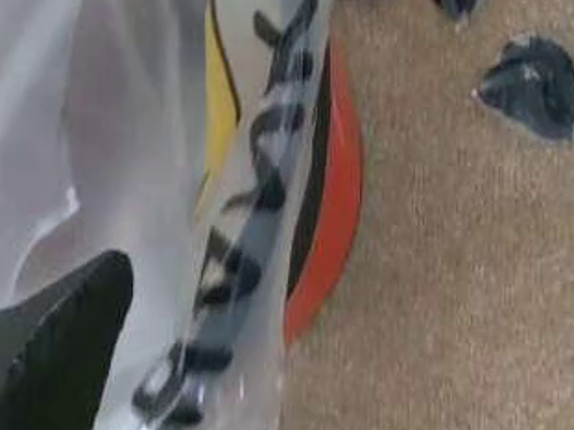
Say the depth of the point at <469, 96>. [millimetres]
389 mm
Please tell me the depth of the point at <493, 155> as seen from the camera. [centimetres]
38.2 cm
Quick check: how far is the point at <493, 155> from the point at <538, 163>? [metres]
0.028 m
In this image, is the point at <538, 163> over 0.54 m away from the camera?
no
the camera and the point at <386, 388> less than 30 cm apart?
no
